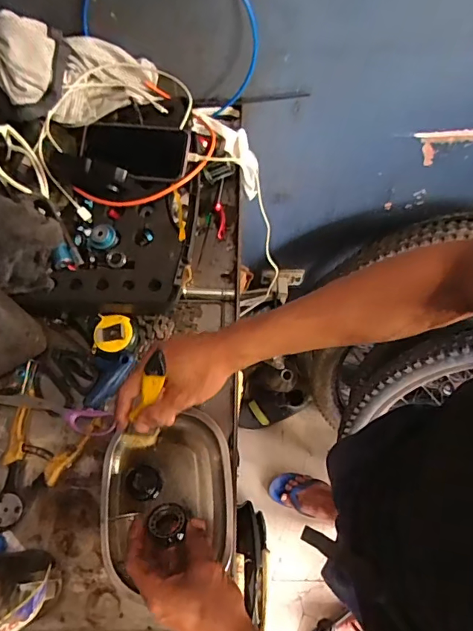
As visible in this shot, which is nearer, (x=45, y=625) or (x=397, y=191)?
(x=45, y=625)

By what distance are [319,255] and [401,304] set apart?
30.58 inches

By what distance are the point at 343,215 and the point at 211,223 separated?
443 millimetres

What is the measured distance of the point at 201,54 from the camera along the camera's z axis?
0.756 m

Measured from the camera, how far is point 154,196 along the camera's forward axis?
64.8 cm

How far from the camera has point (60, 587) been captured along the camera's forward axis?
50.4cm

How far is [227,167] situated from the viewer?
2.388 ft

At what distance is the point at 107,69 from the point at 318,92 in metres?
0.329

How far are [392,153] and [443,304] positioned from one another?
1.848 feet

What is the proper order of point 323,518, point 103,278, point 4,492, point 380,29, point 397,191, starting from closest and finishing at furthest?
point 4,492 → point 103,278 → point 380,29 → point 397,191 → point 323,518

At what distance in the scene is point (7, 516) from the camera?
1.741ft

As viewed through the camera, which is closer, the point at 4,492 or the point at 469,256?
the point at 469,256

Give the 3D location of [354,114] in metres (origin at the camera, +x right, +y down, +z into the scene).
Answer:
(0.200, -0.332, 0.824)

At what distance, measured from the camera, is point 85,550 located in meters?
0.526

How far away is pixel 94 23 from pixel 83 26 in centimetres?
1.5

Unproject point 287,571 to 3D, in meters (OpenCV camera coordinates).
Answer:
(0.145, 0.729, 1.220)

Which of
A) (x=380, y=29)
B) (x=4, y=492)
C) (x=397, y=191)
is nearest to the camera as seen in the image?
(x=4, y=492)

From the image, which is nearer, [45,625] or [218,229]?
[45,625]

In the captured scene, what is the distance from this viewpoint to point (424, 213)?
41.01 inches

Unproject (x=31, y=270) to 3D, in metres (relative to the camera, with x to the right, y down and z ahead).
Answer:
(-0.270, -0.052, 0.621)

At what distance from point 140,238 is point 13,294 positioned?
0.181 meters

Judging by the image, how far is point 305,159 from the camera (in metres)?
0.927

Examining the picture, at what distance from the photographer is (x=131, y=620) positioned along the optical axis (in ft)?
1.588
